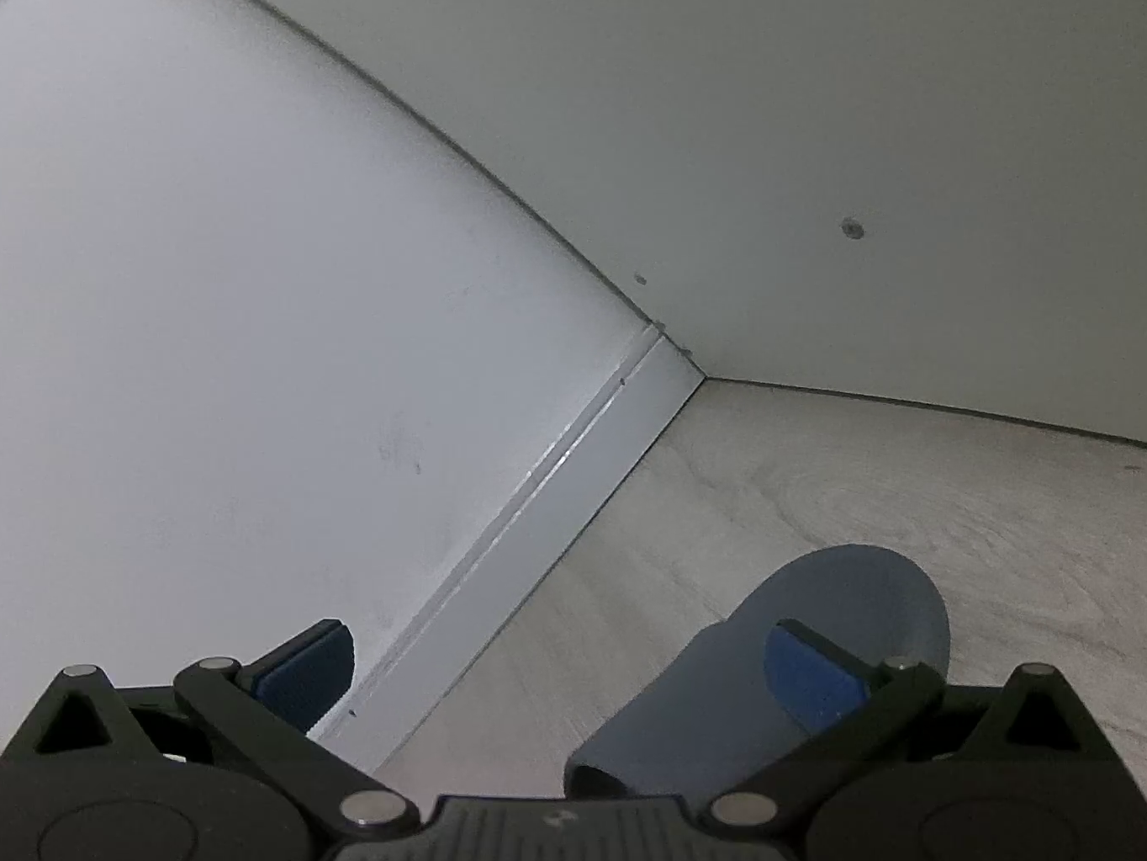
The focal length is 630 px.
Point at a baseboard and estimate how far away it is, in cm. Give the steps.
Pixel: (599, 448)
Opposite edges: (484, 532), (540, 579)
Span in pixels = √((540 - 484)² + (579 - 532)²) = 73 px
Physical span ≈ 7.0 cm
Distance from the camera = focal length × physical span / span in pixels = 630 × 7.0 / 73 = 60.4 cm
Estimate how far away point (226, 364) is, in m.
0.500
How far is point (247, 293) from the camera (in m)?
0.493
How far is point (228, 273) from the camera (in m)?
0.484
